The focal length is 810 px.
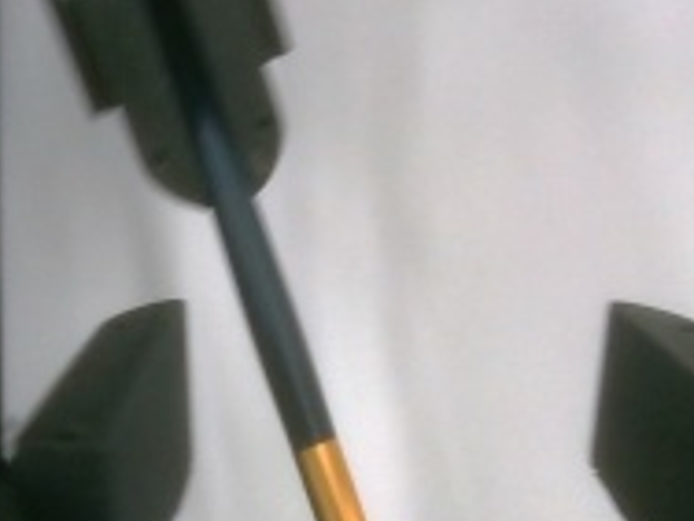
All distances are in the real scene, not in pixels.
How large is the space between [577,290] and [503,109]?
5.0 centimetres

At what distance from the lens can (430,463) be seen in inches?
7.72

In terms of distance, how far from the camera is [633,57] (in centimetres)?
21.6

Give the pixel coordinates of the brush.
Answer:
[278, 319]

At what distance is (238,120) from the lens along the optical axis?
0.433 ft

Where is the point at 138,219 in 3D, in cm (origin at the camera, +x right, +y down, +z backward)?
(-5.0, -1.0, -19.2)

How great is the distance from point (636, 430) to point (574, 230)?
0.122 meters

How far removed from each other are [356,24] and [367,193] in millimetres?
43

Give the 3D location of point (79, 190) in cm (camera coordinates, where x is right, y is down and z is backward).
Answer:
(-6.4, -1.7, -19.1)

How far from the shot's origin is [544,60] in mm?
212

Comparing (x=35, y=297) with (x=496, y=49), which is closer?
(x=35, y=297)

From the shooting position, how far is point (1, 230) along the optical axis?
7.41 inches

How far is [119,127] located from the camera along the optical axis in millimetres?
193

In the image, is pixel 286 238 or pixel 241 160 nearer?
pixel 241 160

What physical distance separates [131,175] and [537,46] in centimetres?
10.9

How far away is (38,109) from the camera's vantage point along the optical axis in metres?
0.192

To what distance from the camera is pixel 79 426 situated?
0.071 metres
